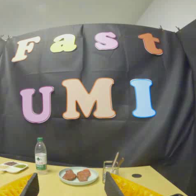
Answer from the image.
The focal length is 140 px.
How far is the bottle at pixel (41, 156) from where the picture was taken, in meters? Close to 0.606 m.
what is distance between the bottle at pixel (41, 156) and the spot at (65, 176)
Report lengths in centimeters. Roughly 18.1 cm in a straight line.
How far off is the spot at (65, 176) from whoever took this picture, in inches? Roughly 22.3 in from the viewpoint.
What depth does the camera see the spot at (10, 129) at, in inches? That's 38.8 in.
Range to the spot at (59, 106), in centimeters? It's 102.5 cm away.
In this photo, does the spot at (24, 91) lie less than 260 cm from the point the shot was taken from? yes
